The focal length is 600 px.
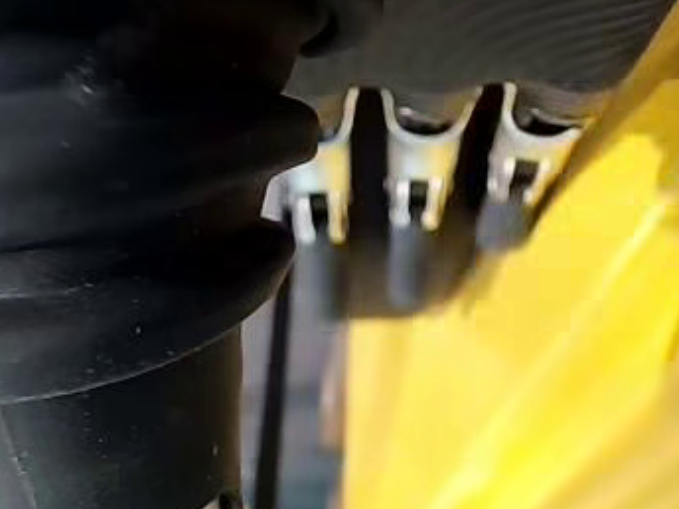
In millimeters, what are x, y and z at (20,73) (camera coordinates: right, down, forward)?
(-25, -14, 50)

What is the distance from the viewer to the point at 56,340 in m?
0.055

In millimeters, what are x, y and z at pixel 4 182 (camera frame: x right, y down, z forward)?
(-28, -6, 52)

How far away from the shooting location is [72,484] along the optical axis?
6.6cm

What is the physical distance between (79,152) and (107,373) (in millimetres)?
21

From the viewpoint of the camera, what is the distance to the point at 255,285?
6.6 cm

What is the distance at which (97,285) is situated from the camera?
0.058 meters

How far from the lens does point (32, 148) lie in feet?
0.169

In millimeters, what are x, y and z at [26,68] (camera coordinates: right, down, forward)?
(-25, -15, 50)

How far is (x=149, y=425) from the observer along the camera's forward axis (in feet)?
0.220

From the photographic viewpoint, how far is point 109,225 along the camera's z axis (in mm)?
56

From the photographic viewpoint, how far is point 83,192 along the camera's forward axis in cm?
5.4

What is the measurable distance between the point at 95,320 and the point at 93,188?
0.012 metres

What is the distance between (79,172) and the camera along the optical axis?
5.3 cm
